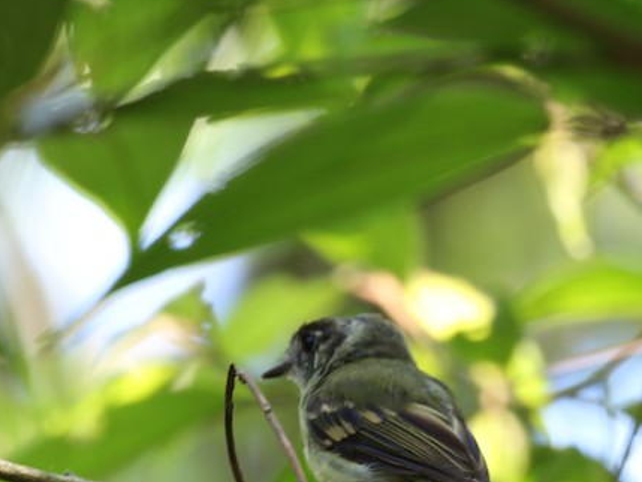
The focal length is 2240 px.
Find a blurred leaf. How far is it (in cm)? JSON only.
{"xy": [350, 172], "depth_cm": 79.6}
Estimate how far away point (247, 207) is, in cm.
78.3
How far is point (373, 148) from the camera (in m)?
0.802
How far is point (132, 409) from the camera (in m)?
1.102
